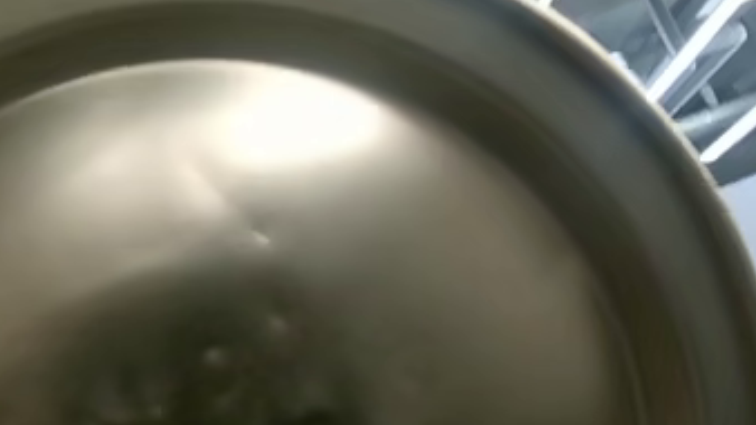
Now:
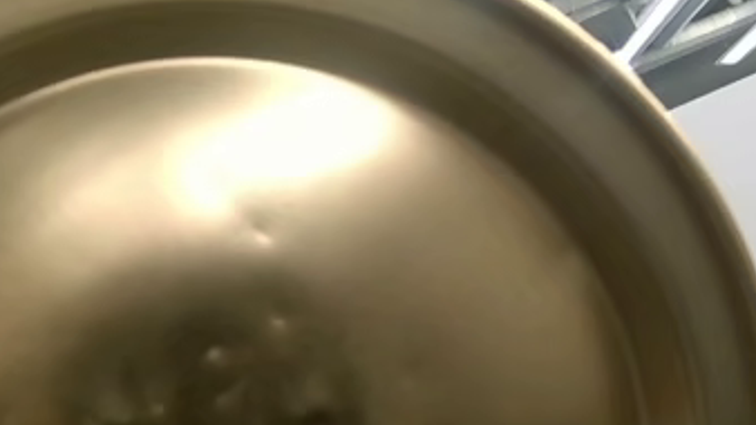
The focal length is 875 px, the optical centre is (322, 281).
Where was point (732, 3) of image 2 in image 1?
[709, 104]
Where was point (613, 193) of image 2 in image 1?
moved
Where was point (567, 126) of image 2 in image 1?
moved
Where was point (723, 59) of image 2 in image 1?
[700, 157]
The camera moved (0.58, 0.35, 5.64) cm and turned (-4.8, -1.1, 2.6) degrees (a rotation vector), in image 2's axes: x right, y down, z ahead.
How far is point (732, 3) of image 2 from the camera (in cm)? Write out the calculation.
Match in image 1: (709, 104)
Lens distortion: small
Without the rotation = (709, 104) rotated by (4.8, 1.1, -2.6) degrees = (728, 6)
Shift in x = 728 - 732 = -4 px, too small to triangulate
Depth by eye ≈ 416.3 cm
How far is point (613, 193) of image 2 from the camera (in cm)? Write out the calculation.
Match in image 1: it moved, so can't triangulate
Depth by eye ≈ 13.5 cm
